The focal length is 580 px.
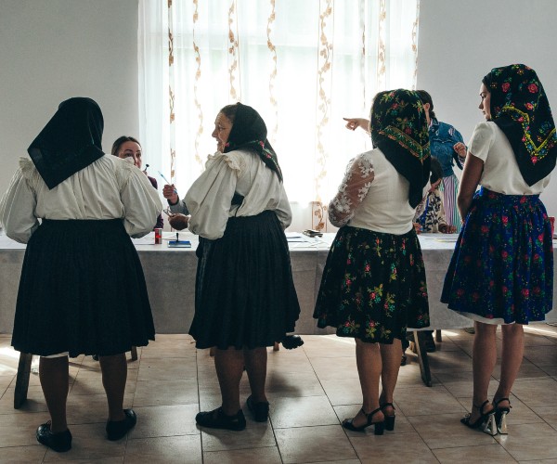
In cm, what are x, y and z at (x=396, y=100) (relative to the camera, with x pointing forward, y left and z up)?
(204, -41, 46)

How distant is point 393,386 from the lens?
7.44 feet

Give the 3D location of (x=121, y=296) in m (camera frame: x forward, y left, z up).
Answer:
(2.06, 0.56, -0.23)

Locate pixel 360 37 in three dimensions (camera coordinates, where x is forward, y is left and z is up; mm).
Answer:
(4473, -630, 1492)

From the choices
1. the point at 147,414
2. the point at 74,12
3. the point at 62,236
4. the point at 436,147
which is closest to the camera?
the point at 62,236

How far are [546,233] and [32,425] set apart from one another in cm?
212

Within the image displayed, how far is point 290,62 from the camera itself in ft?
14.5

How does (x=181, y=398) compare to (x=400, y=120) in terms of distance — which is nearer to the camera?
(x=400, y=120)

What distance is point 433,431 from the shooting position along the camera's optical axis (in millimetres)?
2293

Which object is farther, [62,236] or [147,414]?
[147,414]

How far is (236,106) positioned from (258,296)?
27.8 inches

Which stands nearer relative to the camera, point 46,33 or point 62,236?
point 62,236

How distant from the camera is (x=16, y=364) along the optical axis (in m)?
2.98

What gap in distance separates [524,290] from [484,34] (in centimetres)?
314

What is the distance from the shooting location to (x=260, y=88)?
4406mm

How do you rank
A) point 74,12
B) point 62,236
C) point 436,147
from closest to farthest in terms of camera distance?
1. point 62,236
2. point 436,147
3. point 74,12

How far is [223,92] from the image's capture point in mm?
4340

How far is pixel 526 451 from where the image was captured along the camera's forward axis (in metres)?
2.14

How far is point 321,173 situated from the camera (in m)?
4.53

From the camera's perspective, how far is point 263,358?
2.32 meters

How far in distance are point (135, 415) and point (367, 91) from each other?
3.14 m

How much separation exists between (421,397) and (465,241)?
2.68 feet

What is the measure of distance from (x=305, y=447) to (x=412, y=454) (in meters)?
0.39
